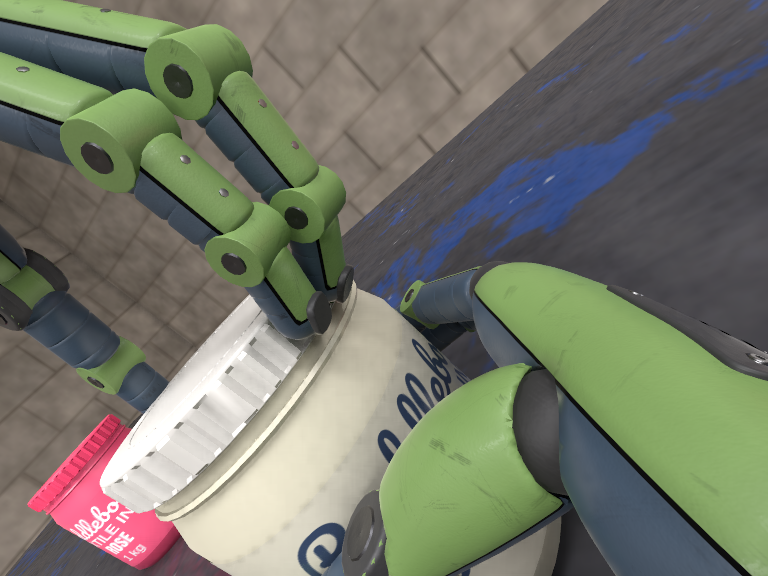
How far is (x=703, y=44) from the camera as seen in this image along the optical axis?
346mm

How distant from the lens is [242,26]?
1.517 m

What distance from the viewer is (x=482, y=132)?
0.721m

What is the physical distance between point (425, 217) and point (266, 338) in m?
0.518

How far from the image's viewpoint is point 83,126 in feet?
0.264

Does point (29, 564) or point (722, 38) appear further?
point (29, 564)

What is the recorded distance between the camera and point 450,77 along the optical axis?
1467 mm

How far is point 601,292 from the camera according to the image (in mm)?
89

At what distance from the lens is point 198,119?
0.311ft

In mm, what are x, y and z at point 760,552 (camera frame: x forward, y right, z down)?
(44, 38, 26)

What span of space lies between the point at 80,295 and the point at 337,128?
1661mm

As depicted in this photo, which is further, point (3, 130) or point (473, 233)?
point (473, 233)

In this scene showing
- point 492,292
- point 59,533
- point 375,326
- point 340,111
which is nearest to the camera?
point 492,292

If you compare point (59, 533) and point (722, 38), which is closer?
point (722, 38)

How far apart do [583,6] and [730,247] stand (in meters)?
1.429

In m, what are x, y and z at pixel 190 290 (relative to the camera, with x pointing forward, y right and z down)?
(2.316, -1.024, 0.013)

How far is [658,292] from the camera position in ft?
0.663

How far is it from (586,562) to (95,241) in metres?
2.649

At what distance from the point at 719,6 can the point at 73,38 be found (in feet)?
1.604

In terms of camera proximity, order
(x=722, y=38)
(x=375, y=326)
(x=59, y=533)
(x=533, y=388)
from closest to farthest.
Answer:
(x=533, y=388) < (x=375, y=326) < (x=722, y=38) < (x=59, y=533)

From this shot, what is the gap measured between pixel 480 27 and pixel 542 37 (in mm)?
193

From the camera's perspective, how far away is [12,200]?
222.3 centimetres

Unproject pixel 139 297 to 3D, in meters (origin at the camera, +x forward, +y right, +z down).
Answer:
(2.435, -1.361, 0.053)
